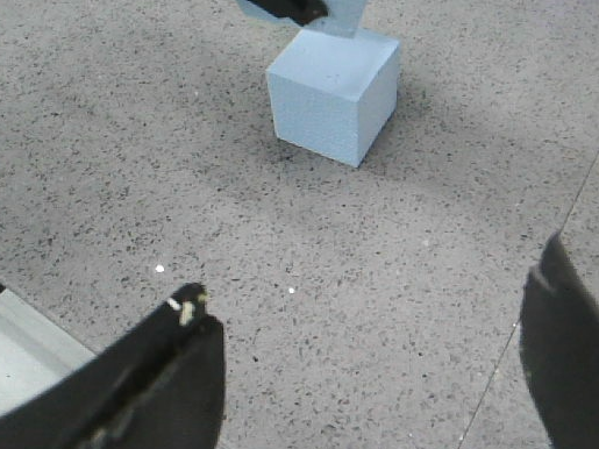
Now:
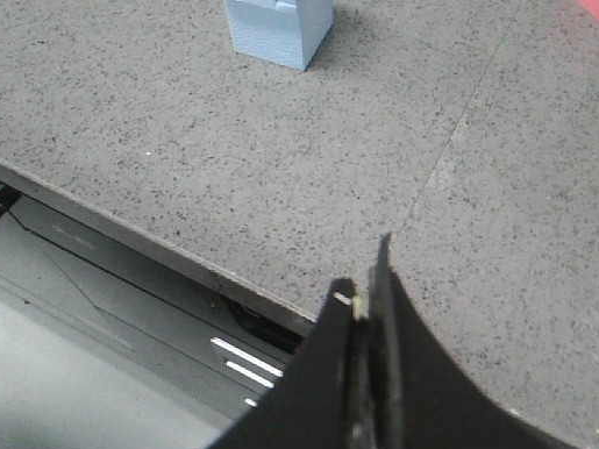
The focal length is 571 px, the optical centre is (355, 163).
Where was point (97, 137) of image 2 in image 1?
[101, 243]
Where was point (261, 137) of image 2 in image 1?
[299, 255]
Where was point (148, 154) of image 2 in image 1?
[159, 269]
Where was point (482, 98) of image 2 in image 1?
[581, 218]
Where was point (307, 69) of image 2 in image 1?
[361, 165]
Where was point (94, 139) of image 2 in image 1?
[98, 244]
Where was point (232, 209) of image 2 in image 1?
[255, 358]
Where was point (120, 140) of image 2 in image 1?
[128, 247]
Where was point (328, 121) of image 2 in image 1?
[384, 238]
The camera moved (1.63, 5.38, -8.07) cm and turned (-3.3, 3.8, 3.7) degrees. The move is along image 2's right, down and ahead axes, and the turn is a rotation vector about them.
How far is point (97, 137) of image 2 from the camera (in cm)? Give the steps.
In image 1: (101, 243)
Lens distortion: small
Corrected for the turn = (101, 243) rotated by (3.3, -3.8, -3.7) degrees = (61, 230)
Shift in y = 230 - 137 = 93 px
Pixels from centre = 230 - 163 = 67 px
Depth = (focal length × move down - pixels from centre × move ahead) / shift = (571 × 5.38 - 67 × (-8.07)) / 93 = (3071.98 - (-540.69)) / 93 = 3612.67 / 93 = 38.8 cm
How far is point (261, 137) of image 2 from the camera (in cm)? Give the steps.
In image 1: (299, 255)
Lens distortion: small
Corrected for the turn = (299, 255) rotated by (3.3, -3.8, -3.7) degrees = (266, 227)
Shift in y = 227 - 137 = 90 px
Pixels from centre = 227 - 163 = 64 px
Depth = (focal length × move down - pixels from centre × move ahead) / shift = (571 × 5.38 - 64 × (-8.07)) / 90 = (3071.98 - (-516.48)) / 90 = 3588.46 / 90 = 39.9 cm
